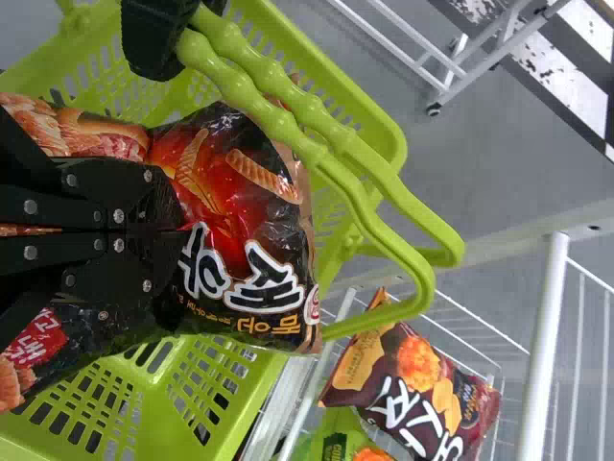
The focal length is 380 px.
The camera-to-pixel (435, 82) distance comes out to 1.53 m.
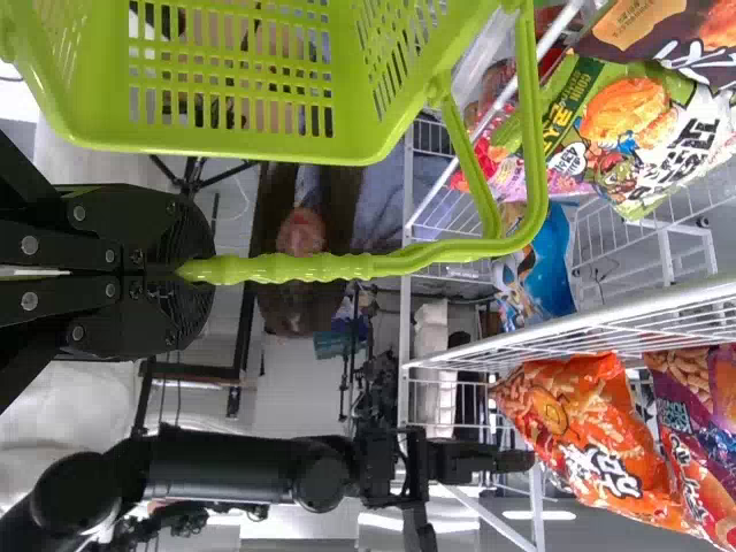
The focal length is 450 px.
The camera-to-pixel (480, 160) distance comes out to 0.55 m.
